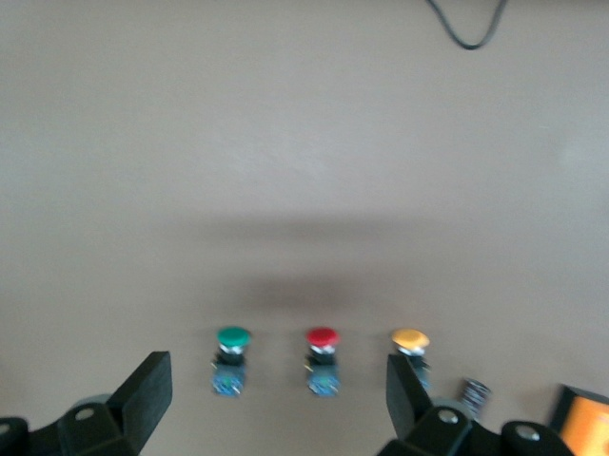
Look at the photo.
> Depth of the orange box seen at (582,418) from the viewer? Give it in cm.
approx. 44.9 centimetres
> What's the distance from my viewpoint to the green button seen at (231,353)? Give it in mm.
approx. 447 millimetres
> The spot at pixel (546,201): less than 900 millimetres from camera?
yes
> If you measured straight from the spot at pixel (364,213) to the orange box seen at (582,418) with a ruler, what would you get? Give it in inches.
approx. 14.5 inches
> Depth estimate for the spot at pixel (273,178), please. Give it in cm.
approx. 44.8 centimetres
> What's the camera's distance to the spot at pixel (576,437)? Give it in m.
approx. 0.449 metres
